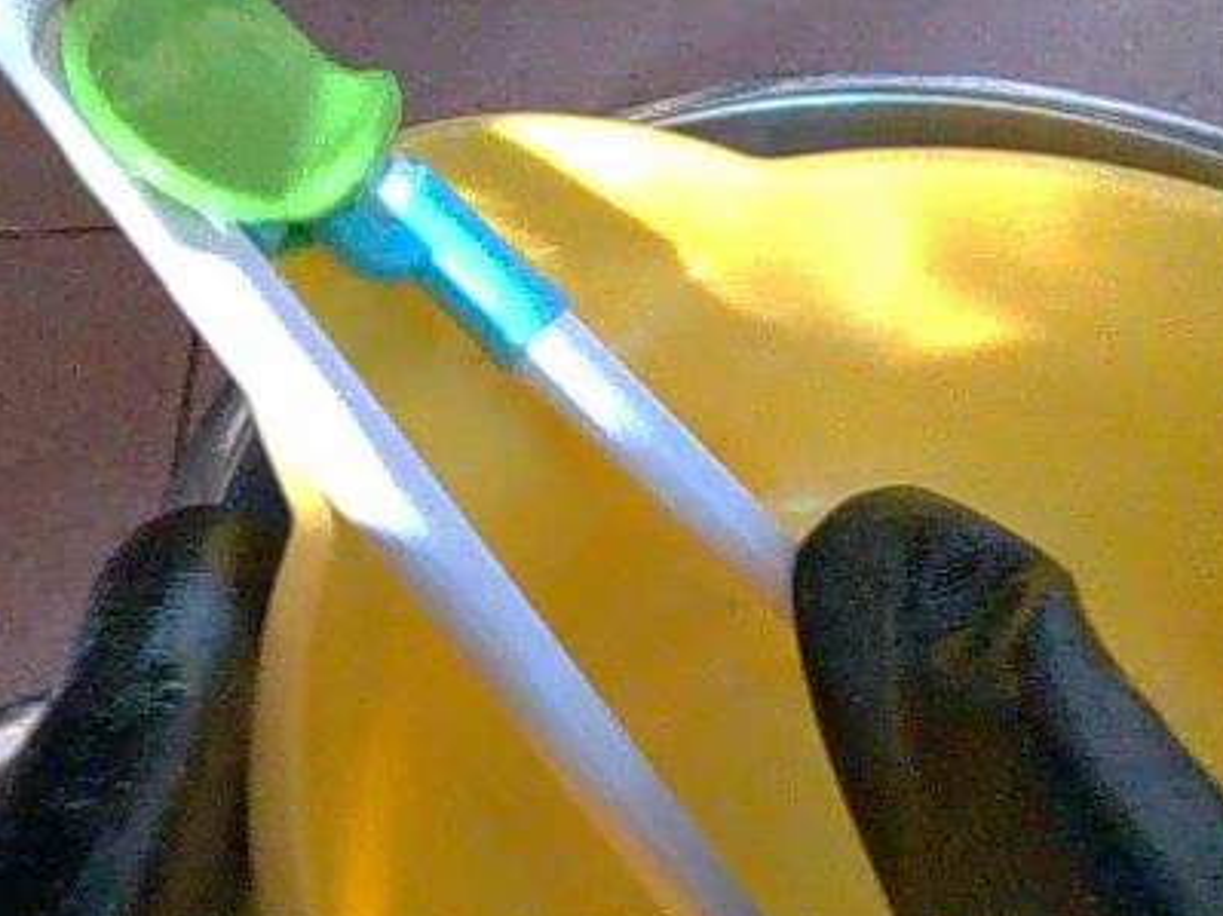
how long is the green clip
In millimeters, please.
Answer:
30 mm
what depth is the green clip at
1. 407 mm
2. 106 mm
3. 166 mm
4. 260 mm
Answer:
2.
